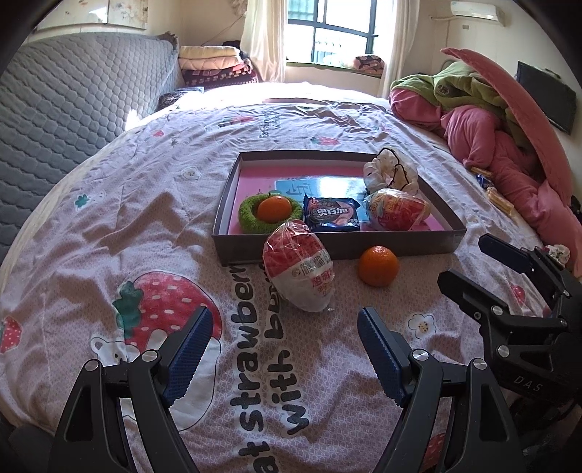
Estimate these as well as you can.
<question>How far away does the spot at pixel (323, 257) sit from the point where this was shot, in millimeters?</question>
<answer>Approximately 172 mm</answer>
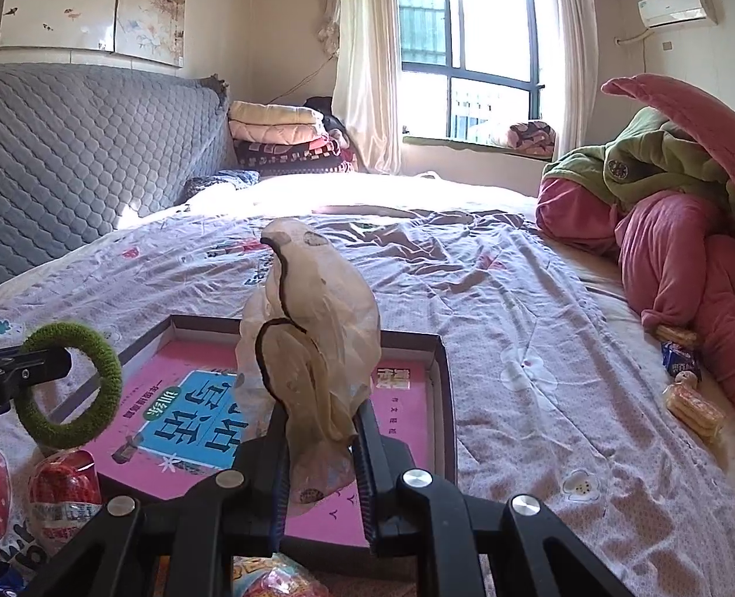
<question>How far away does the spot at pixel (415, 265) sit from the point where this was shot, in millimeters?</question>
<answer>Approximately 606 mm</answer>
